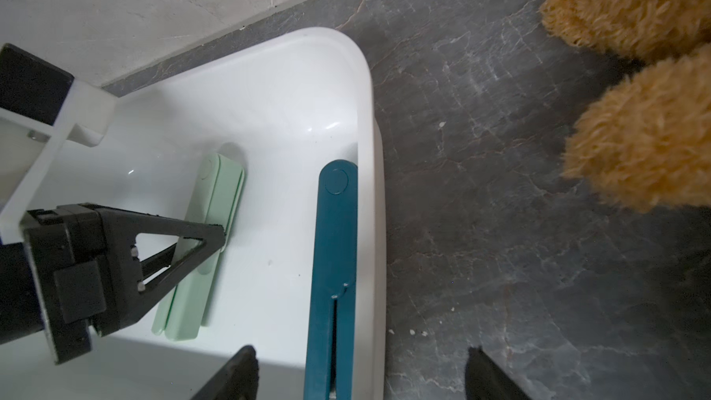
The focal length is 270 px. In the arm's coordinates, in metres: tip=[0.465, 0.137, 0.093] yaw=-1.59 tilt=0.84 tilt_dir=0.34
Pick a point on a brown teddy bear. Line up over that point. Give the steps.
Brown teddy bear: pixel (663, 142)
Spot straight below the gripper: (373, 354)
Error right in the picture ≈ 0.098 m
Error up in the picture ≈ 0.064 m
Picture right, in the arm's axes = (cos(yaw), sin(yaw)) = (cos(-1.59), sin(-1.59)) = (-0.019, -1.000)
Picture up, in the arm's axes = (-sin(yaw), cos(yaw)) = (1.000, -0.019)
Move = error right · picture right + error up · picture up = 0.098 · (-0.019, -1.000) + 0.064 · (1.000, -0.019) = (0.062, -0.099) m
New position = tip + move = (0.465, 0.137) + (0.062, -0.099) = (0.527, 0.038) m
Distance to move = √(0.062² + (-0.099)²) = 0.117 m
Lined up to begin with (within 0.02 m)? 0.117 ≥ 0.02, so no
